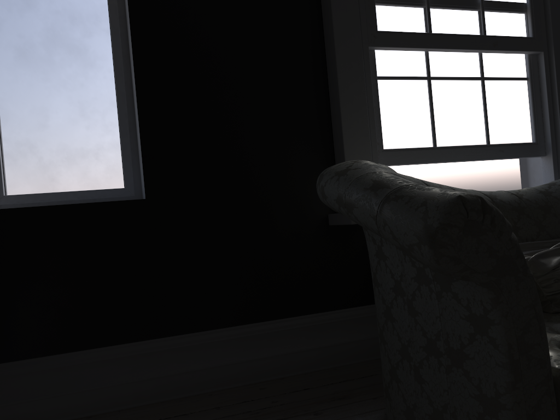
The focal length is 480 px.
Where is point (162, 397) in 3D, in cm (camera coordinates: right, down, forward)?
(-62, 94, 257)

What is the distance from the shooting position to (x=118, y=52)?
113 inches

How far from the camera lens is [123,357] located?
2.53 m

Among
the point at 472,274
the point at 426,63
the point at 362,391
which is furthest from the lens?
the point at 426,63

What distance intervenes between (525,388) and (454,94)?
2.36 m

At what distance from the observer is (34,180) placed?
9.02 ft

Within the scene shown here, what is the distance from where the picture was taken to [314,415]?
2.23 m

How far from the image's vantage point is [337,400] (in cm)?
237

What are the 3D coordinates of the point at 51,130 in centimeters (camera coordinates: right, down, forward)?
(-131, -51, 278)

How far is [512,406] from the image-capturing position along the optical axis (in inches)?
51.9

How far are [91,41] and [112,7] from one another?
234 millimetres

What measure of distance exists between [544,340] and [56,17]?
292 centimetres

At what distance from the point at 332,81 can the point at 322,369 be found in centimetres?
171

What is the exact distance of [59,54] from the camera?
111 inches

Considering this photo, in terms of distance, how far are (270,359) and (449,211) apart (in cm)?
180

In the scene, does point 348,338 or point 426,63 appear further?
point 426,63

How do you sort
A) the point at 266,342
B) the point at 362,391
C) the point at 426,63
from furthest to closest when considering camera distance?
the point at 426,63 > the point at 266,342 > the point at 362,391

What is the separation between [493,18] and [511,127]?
735 mm

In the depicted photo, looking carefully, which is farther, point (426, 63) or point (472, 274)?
point (426, 63)

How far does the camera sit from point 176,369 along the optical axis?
2.62 m

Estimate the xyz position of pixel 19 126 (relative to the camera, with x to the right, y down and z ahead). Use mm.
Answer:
(-1468, -525, 2732)

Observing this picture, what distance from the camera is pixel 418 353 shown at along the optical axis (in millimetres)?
1701
